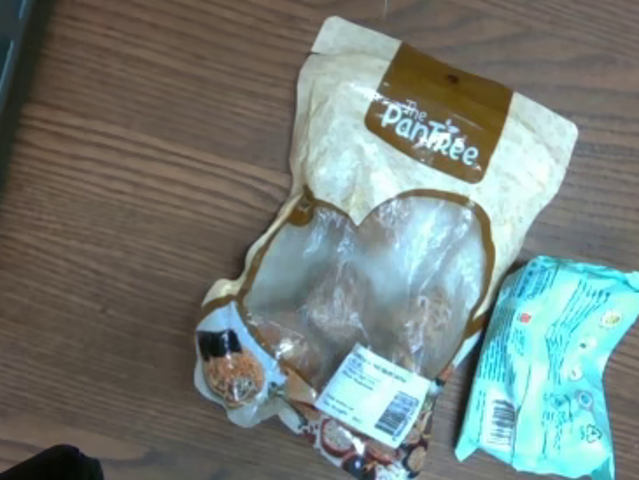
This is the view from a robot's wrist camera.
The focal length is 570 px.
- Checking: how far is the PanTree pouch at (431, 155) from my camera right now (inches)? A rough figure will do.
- roughly 11 inches
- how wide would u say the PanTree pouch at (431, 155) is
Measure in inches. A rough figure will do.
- roughly 5 inches
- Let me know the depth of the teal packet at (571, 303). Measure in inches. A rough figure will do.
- roughly 11 inches
